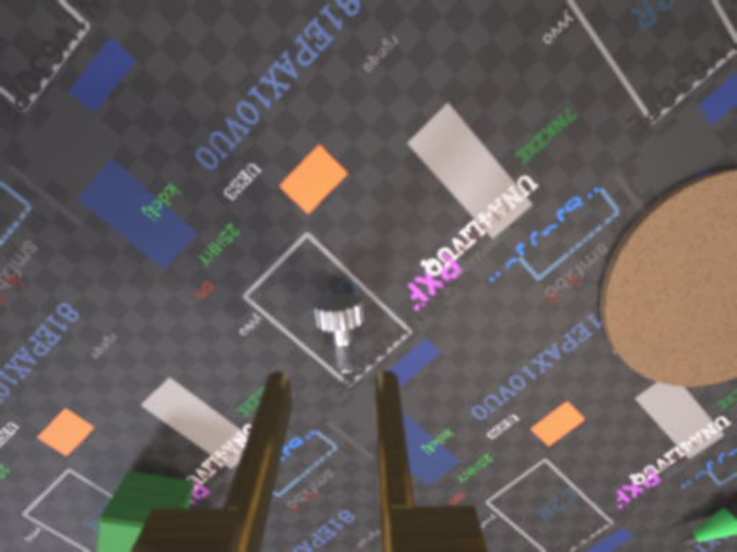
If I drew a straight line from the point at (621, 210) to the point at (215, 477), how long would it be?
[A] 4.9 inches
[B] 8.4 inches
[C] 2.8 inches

[B]

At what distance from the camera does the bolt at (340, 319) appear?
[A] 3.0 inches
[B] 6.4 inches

[B]

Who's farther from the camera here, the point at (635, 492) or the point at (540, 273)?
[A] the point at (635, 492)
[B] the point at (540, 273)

[A]

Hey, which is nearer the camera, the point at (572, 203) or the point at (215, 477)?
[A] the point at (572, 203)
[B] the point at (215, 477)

[A]

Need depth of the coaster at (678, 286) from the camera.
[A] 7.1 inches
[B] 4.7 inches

[A]

